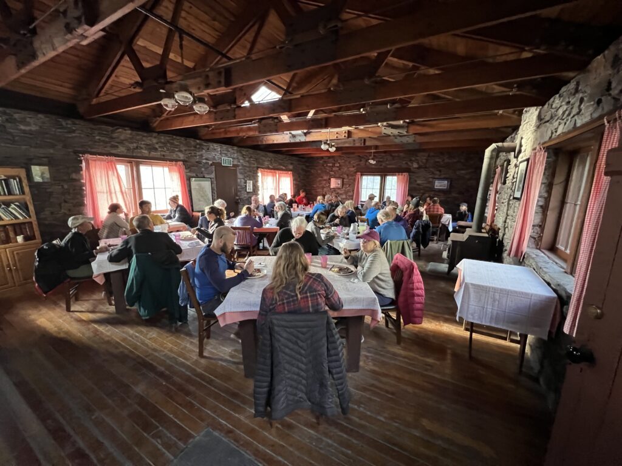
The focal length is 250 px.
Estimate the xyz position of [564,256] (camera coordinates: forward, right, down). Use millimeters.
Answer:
(2447, 2456, 232)

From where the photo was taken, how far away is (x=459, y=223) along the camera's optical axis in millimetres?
6996

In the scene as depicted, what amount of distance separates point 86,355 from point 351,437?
2.48 m

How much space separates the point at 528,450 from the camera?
1571mm

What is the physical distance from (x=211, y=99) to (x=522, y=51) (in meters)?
4.52

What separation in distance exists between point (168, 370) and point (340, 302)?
67.2 inches

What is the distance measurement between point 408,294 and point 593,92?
2080mm

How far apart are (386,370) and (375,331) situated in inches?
23.0

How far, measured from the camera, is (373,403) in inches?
74.8

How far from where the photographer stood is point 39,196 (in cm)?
405

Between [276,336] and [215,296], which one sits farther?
[215,296]

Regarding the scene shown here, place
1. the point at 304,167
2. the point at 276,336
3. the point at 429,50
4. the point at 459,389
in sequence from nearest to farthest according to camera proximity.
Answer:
the point at 276,336
the point at 459,389
the point at 429,50
the point at 304,167

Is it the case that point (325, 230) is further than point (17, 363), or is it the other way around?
point (325, 230)

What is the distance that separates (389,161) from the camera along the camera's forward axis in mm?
9578

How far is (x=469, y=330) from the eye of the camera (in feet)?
8.55

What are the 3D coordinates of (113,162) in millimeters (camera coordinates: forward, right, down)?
(4895, -3830, -1359)

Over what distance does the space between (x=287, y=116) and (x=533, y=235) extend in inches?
191

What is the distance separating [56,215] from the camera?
4270 mm

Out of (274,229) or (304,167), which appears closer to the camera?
(274,229)

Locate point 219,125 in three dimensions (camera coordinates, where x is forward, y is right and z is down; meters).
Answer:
(6.08, -2.20, -2.60)

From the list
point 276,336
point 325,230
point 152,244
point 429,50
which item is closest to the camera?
point 276,336

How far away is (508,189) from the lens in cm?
441

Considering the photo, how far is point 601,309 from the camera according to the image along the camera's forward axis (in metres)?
0.99
